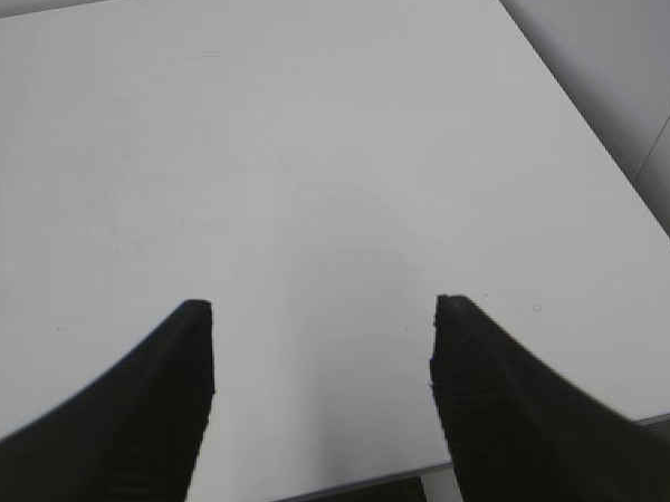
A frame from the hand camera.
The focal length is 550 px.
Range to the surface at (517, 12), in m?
0.596
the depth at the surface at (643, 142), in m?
0.459
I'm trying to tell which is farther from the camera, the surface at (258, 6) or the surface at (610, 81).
surface at (258, 6)
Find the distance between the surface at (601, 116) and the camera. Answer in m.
0.503
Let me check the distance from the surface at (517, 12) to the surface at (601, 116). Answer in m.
0.172
